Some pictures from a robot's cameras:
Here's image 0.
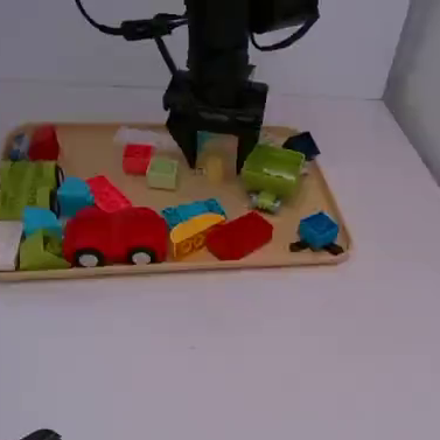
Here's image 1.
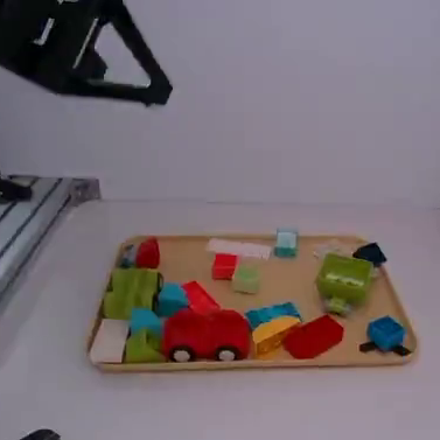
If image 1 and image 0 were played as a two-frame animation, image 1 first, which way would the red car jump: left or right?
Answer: Left.
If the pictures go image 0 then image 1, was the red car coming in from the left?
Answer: Yes.
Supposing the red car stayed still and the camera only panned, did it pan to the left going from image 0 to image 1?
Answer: Yes.
